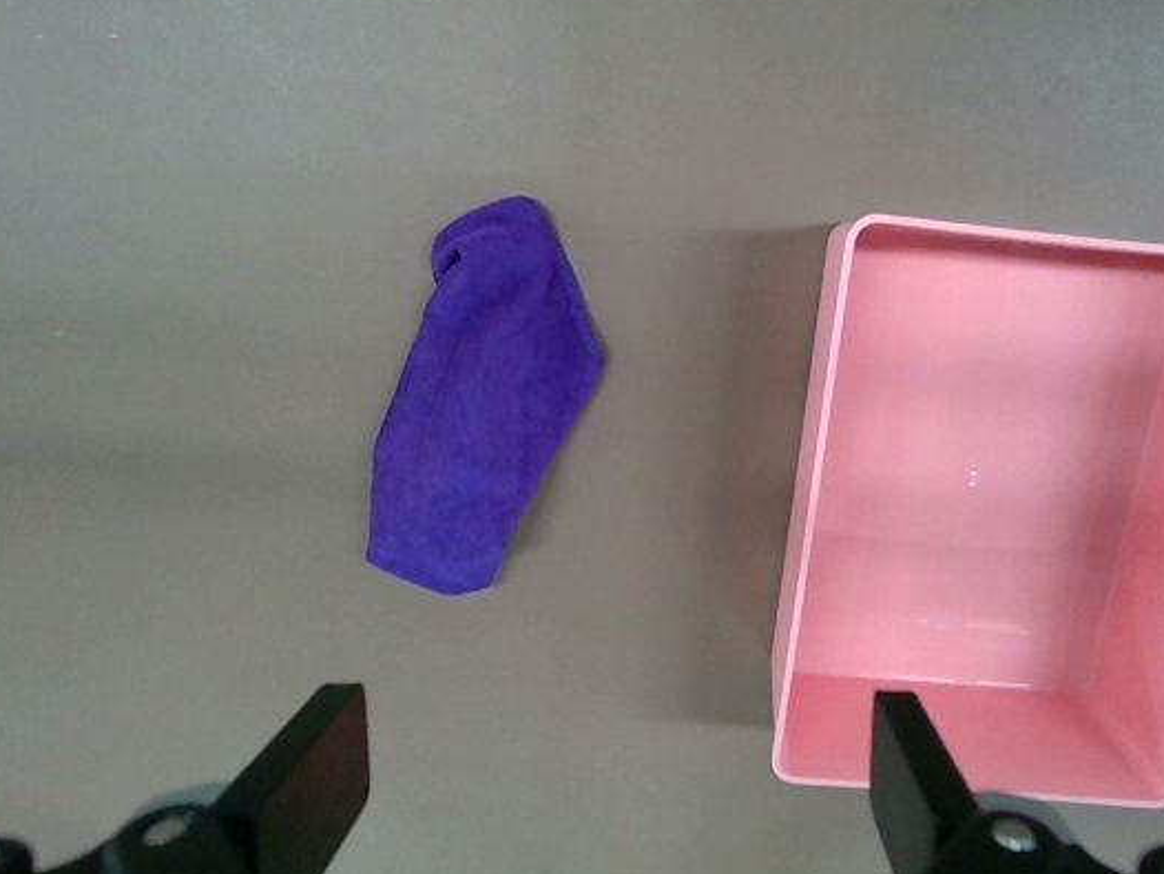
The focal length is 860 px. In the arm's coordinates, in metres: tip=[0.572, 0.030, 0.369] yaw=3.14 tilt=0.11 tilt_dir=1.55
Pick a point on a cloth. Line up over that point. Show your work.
Cloth: pixel (483, 428)
Where the gripper would land: (661, 354)
Error right in the picture ~ -0.108 m
Error up in the picture ~ -0.039 m
Picture right, in the arm's axes = (cos(yaw), sin(yaw)) = (cos(3.14), sin(3.14)) = (-1.000, 0.002)
Picture up, in the arm's axes = (-sin(yaw), cos(yaw)) = (-0.002, -1.000)
Move = error right * picture right + error up * picture up = -0.108 * (-1.000, 0.002) + (-0.039) * (-0.002, -1.000) = (0.108, 0.039) m
Goal = tip + move = (0.572, 0.030) + (0.108, 0.039) = (0.680, 0.069) m
Length of the move = sqrt(0.108**2 + 0.039**2) = 0.115 m
Lined up to begin with (within 0.02 m)? 0.115 >= 0.02, so no
